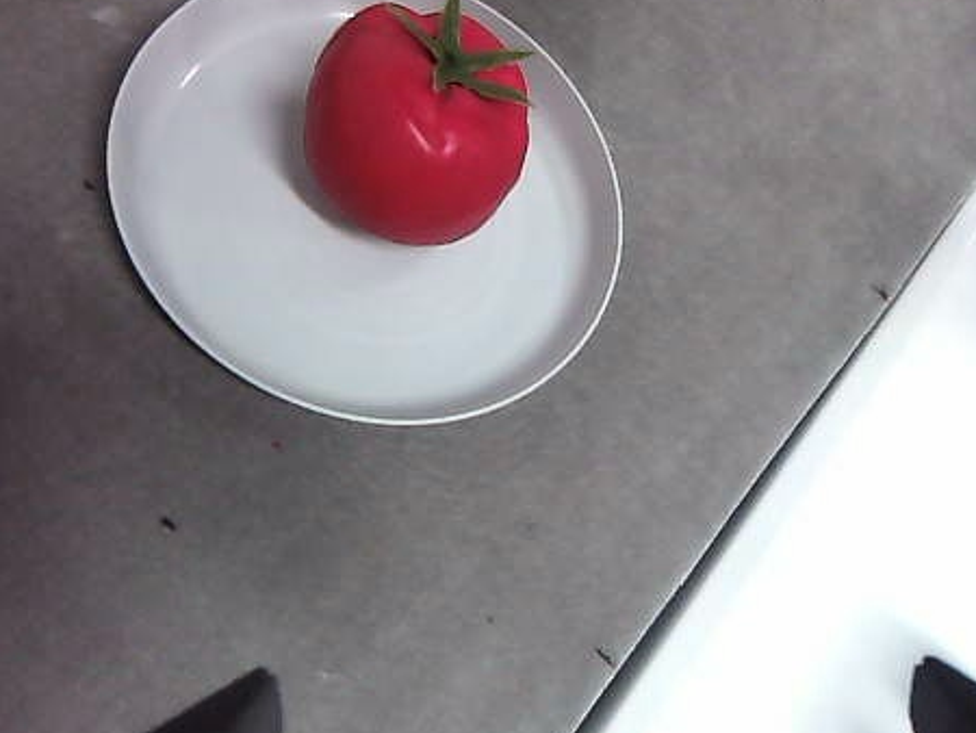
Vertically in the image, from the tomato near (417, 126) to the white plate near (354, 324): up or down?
down
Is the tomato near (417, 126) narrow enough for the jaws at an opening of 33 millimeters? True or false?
false
